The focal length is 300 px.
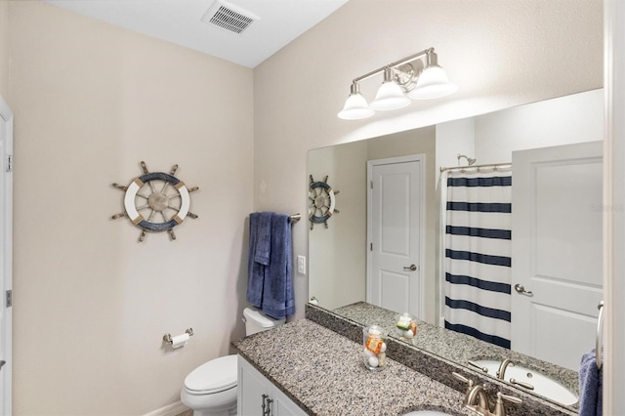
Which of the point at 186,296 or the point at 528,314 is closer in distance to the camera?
the point at 528,314

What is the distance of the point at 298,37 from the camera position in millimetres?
1936

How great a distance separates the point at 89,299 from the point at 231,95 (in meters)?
1.65

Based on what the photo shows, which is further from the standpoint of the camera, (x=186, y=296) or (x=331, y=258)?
(x=186, y=296)

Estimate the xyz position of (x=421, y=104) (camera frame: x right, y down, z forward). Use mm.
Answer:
(471, -450, 1300)

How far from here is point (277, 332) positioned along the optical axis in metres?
1.59

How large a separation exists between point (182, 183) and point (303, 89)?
40.7 inches

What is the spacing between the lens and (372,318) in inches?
58.6

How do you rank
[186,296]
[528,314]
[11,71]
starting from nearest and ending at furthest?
[528,314] → [11,71] → [186,296]

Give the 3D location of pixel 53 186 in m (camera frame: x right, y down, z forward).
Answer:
(-1.43, -0.12, 1.66)

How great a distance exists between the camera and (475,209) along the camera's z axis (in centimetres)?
115

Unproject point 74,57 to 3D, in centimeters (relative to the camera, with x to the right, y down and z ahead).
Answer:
(-136, -86, 172)

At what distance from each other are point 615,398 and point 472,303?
0.74 m

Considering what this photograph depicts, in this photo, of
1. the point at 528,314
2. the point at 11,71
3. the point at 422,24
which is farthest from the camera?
the point at 11,71

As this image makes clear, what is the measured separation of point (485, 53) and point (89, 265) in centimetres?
224

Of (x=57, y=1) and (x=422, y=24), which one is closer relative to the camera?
(x=422, y=24)

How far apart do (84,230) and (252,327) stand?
1.21 meters

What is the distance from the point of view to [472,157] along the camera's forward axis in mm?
1137

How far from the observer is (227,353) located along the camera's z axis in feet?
7.56

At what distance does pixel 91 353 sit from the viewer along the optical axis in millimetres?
1781

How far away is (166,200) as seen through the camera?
6.57 ft

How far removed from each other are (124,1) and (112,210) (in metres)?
1.17

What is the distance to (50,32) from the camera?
165 centimetres
